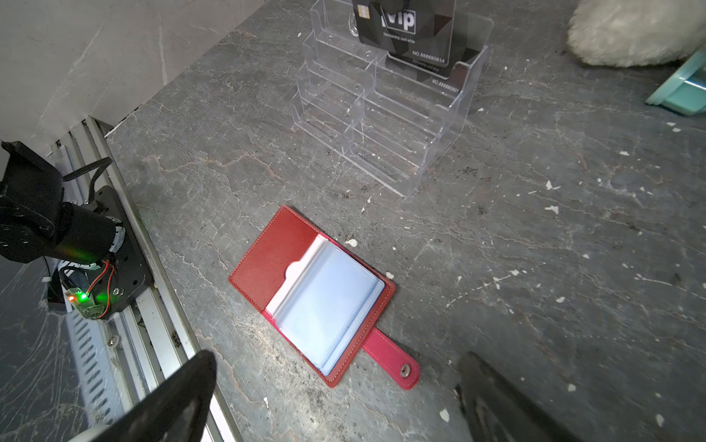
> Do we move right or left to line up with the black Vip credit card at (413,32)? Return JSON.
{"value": "right"}
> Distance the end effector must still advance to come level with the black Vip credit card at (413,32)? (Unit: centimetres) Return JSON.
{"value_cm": 16.6}
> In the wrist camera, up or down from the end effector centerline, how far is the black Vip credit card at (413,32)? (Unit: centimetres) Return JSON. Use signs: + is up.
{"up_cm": 12.3}
